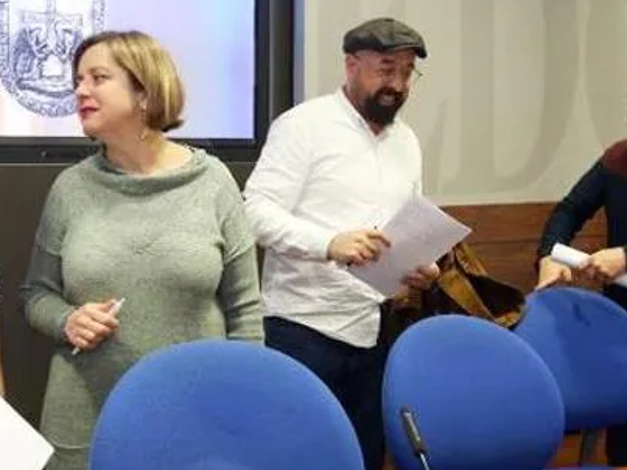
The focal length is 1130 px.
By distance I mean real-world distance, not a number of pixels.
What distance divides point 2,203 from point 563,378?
153 centimetres

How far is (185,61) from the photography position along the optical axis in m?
3.34

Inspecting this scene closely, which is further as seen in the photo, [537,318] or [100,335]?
[537,318]

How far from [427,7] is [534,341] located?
4.68ft

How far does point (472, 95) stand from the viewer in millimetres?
4153

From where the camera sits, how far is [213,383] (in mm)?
1877

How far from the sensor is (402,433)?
224cm

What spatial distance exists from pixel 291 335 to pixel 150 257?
0.97 meters

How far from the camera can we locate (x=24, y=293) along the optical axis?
2209 mm

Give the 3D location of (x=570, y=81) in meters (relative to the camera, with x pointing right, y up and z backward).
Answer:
(1.01, 0.61, -4.55)

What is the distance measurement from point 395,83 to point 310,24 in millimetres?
627

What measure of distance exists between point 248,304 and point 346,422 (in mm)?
393

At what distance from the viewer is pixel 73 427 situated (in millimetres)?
2068

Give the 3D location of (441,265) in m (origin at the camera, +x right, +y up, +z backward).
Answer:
(0.35, -0.08, -3.14)

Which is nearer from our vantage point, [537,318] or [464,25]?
[537,318]

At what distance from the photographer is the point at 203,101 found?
3372mm

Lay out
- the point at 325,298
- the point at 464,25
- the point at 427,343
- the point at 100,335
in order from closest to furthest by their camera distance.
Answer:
the point at 100,335 < the point at 427,343 < the point at 325,298 < the point at 464,25

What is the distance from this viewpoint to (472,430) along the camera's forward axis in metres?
2.38

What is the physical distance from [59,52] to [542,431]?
1593 mm

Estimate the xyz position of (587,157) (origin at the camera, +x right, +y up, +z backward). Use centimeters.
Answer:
(110, 31, -465)

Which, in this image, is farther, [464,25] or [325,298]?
[464,25]

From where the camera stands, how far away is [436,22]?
158 inches

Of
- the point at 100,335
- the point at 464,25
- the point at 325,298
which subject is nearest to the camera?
the point at 100,335
